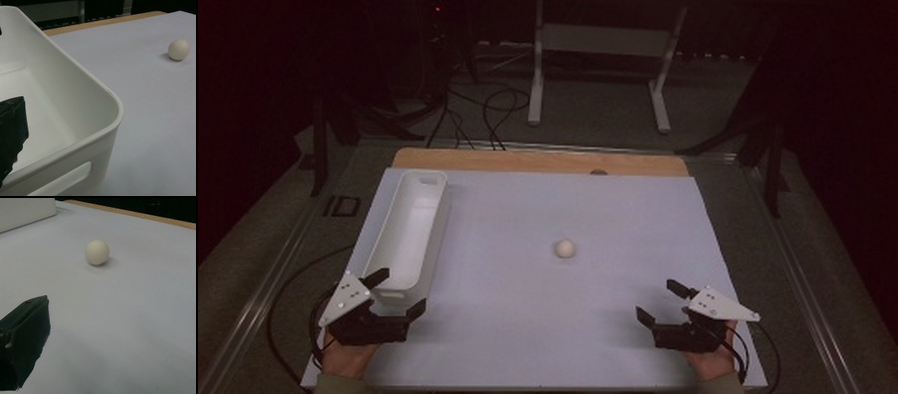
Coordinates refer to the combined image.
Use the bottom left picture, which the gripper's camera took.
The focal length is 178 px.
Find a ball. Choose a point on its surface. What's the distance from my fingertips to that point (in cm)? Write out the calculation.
Where the fingertips would meet: at (119, 306), depth ≈ 11.2 cm
Ball: at (96, 252), depth ≈ 27.1 cm
Ahead = object depth - fingertip depth = 27.1 - 11.2 = 15.9 cm
Right of the fingertips ≈ -2.3 cm
Down from the fingertips ≈ -7.3 cm
Total distance = sqrt(ahead^2 + right^2 + down^2) = sqrt(15.9^2 + (-2.3)^2 + (-7.3)^2) = 17.6 cm
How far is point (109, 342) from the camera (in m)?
0.185
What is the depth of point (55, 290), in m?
0.252
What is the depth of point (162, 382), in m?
0.154
